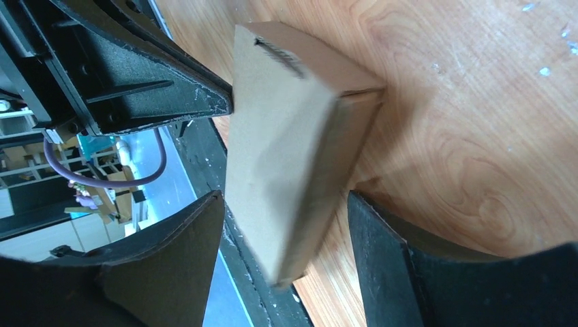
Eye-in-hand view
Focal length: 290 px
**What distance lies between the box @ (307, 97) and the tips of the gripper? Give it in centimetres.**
5.8 centimeters

